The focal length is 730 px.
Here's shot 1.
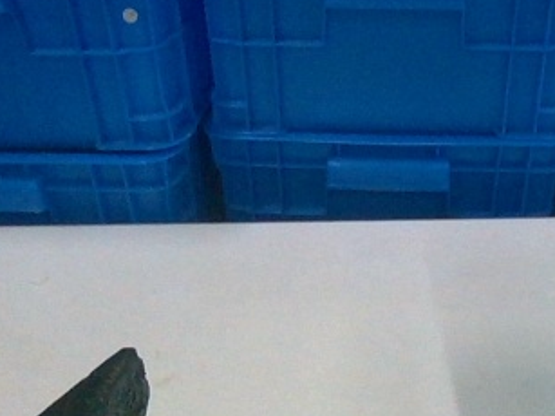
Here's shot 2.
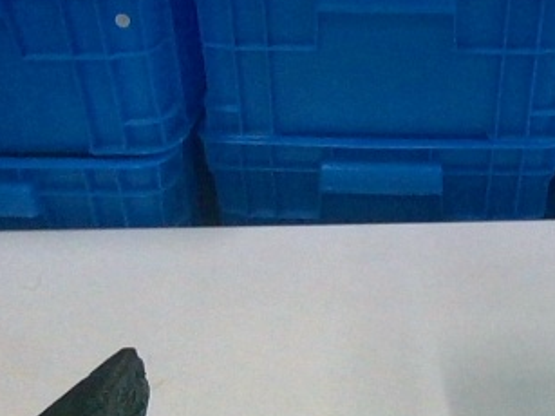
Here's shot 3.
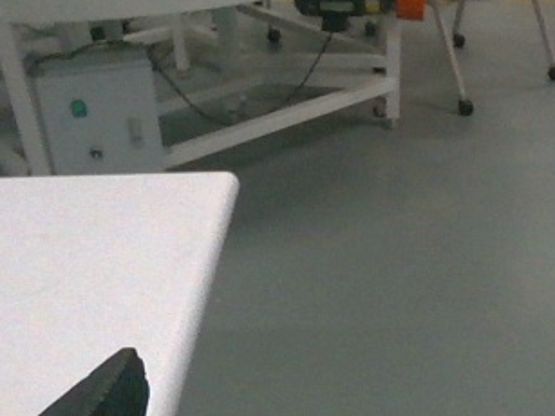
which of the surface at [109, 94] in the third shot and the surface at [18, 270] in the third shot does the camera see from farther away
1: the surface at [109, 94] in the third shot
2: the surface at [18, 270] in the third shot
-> 1
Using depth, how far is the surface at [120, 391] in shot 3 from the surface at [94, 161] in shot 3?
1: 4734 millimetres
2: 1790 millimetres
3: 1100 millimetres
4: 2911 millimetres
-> 2
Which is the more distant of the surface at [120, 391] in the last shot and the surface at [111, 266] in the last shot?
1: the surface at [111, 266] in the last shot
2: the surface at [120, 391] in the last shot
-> 1
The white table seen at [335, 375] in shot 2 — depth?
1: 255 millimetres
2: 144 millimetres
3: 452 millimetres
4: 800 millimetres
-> 3
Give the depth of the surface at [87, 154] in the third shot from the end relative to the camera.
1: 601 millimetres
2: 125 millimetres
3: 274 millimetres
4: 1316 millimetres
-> 1
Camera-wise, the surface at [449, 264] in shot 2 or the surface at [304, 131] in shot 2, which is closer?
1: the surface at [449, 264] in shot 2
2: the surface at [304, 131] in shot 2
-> 1
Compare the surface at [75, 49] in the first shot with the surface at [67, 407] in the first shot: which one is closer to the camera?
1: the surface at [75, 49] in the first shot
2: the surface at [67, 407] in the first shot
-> 2
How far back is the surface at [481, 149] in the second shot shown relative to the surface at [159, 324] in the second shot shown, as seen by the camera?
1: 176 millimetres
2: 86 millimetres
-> 2
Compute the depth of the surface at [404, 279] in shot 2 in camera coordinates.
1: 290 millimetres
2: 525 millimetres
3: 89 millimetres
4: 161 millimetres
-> 2
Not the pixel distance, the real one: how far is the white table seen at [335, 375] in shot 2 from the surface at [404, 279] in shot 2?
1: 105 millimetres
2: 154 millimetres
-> 1
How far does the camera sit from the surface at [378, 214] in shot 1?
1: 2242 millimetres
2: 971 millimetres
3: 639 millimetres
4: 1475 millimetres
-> 3
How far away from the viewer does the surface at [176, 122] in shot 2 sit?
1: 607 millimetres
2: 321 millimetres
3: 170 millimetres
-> 1
